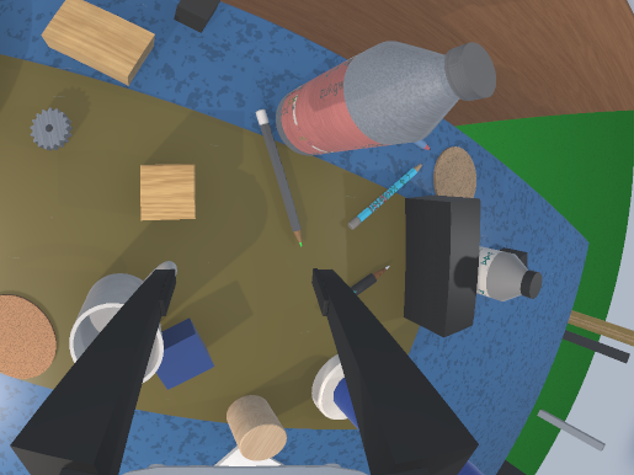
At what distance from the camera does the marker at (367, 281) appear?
about 15.8 in
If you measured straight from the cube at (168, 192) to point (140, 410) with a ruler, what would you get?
about 9.2 in
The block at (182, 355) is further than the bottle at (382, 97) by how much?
about 3.3 in
